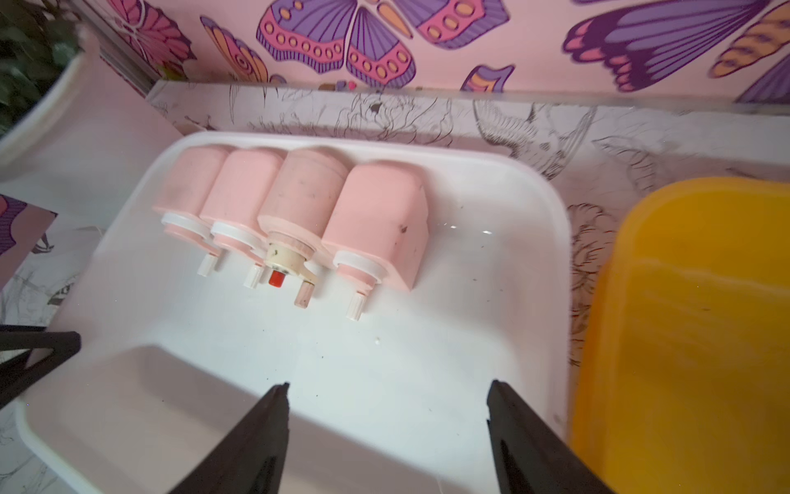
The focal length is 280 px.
[INFO] depth reading for the yellow tray near 681,417: 165 millimetres.
[INFO] the white tray near 190,342 horizontal side vs hand: Left.
[INFO] Hand cam up/down from the gripper axis for the yellow tray near 681,417: Down.
